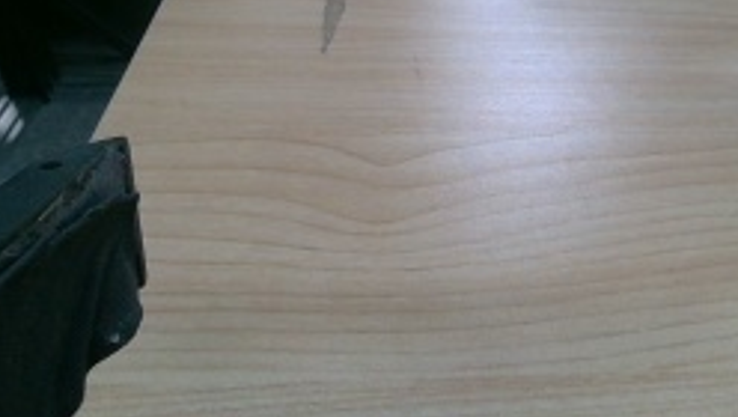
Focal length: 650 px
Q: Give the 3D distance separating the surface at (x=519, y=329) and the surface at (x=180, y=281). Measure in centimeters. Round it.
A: 8 cm
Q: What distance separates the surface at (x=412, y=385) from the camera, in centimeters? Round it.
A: 14 cm
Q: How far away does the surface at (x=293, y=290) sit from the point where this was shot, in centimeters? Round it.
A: 15 cm
